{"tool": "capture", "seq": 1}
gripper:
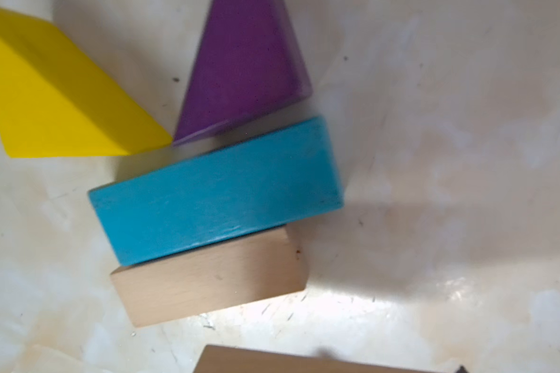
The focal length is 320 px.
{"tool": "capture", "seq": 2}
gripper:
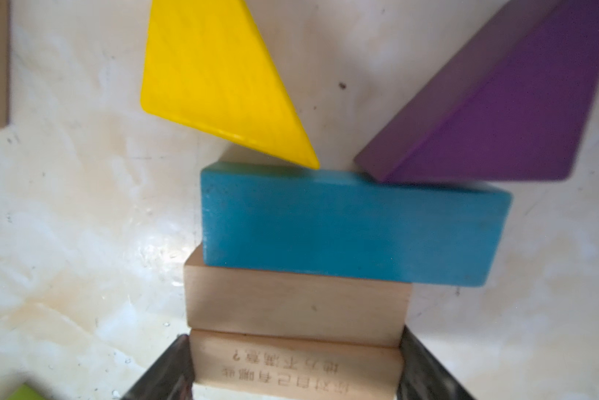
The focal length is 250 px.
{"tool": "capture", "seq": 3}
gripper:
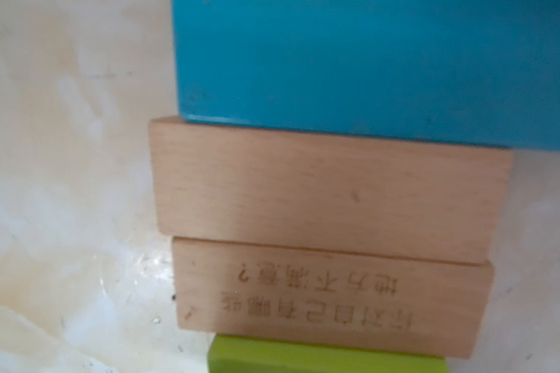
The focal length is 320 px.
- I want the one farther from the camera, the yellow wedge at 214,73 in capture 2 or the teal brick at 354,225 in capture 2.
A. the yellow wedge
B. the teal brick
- B.
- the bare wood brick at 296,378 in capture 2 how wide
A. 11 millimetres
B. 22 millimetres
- B.
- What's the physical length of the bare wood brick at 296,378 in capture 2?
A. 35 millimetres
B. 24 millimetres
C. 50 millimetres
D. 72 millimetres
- D.
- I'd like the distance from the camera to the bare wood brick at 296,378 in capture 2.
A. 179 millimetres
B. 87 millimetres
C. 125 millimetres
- B.
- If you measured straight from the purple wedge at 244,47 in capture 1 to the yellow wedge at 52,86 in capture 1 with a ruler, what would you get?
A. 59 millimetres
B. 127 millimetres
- A.
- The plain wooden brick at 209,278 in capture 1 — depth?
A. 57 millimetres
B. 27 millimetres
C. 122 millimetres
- C.
